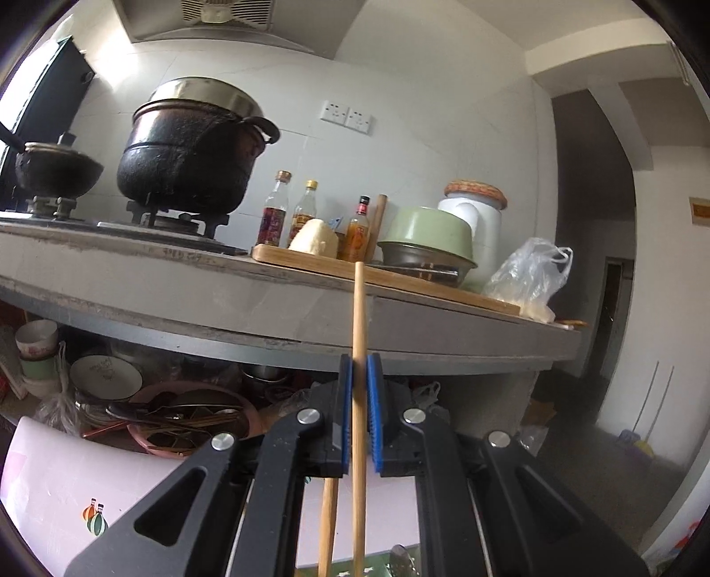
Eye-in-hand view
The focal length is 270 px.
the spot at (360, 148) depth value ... 81 centimeters
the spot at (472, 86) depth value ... 92 centimeters
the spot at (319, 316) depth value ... 26 centimeters
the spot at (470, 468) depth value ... 7 centimeters
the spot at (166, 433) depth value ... 35 centimeters
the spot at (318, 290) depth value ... 26 centimeters
